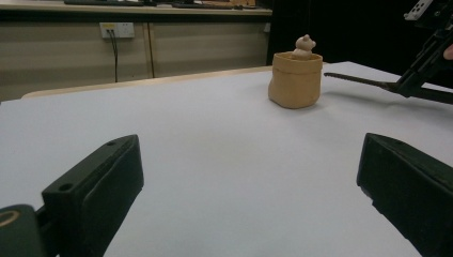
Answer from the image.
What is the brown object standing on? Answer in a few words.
A white tabletop

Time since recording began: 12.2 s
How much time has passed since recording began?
12.2 seconds

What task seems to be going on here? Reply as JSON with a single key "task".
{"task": "placing a pale bulb-shaped item in a container or taking it out"}

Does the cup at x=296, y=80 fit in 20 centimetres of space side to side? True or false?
True

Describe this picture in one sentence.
A brown, soft-looking container with a pale, garlic-like bulb at its top stands on a white table, with dark gripper jaws at the lower edges and part of a black mechanical arm on the right.

